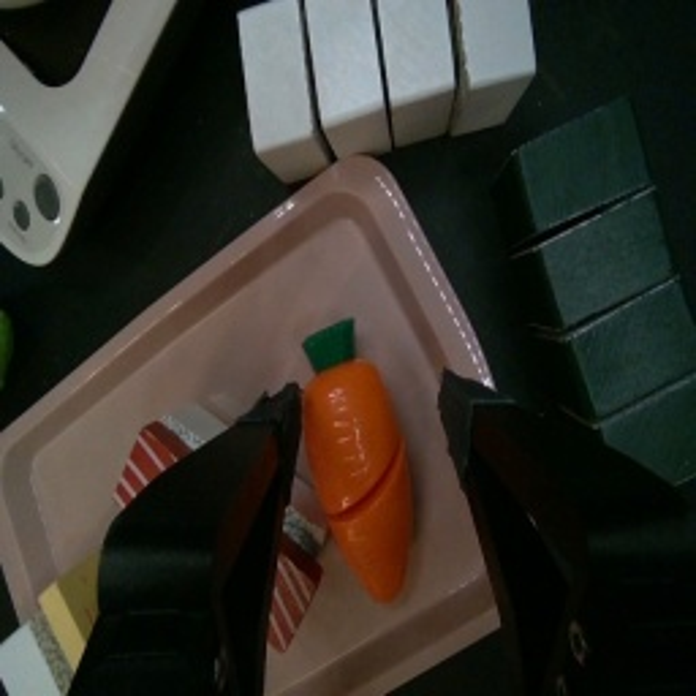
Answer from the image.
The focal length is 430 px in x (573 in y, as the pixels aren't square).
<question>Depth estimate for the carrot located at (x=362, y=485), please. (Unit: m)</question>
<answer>~0.129 meters</answer>
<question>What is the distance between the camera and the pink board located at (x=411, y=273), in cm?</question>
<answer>~14.6 centimeters</answer>
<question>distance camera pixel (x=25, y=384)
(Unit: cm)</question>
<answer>~18.5 centimeters</answer>
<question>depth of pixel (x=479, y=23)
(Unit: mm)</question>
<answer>~118 millimeters</answer>
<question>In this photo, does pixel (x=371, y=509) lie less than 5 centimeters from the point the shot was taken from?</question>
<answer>No</answer>
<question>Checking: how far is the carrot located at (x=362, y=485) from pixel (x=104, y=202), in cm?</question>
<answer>~13.8 centimeters</answer>
